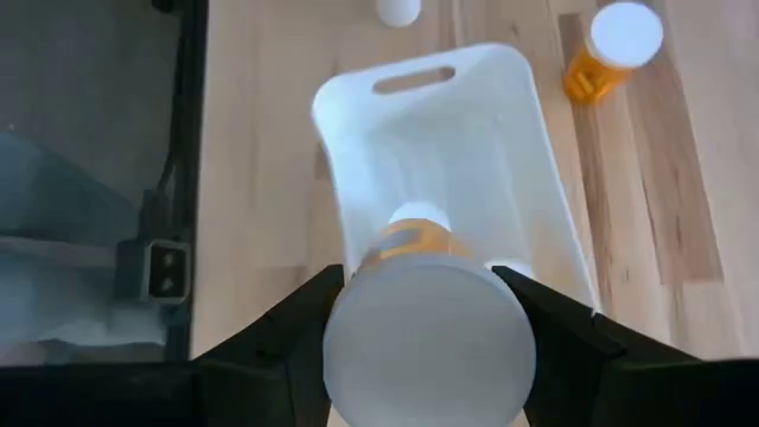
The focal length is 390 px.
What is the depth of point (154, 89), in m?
0.345
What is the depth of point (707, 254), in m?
0.279
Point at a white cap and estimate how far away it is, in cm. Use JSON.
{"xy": [625, 27], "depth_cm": 25.1}
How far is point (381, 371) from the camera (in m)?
0.074
